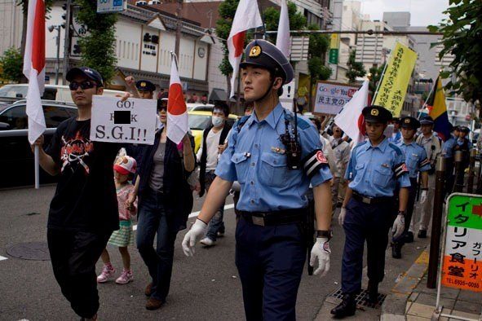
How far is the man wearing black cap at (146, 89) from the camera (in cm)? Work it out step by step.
Opposite edges: (136, 88), (156, 88)
Real size ≈ 19.2 cm
Size in pixels = 156 - 136 = 20 px
Focal length ≈ 570 px
Distance = focal length · real size / size in pixels = 570 · 19.2 / 20 = 547.2 cm
